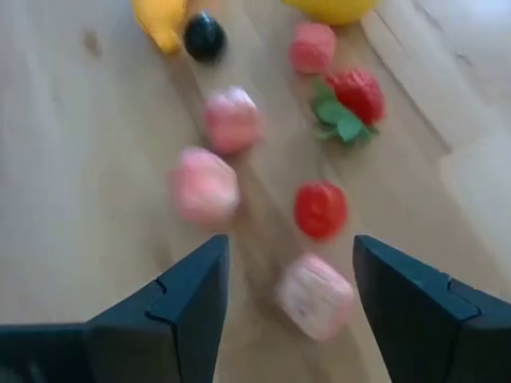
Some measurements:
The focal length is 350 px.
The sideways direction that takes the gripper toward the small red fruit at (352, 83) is right.
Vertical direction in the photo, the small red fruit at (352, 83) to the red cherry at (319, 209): down.
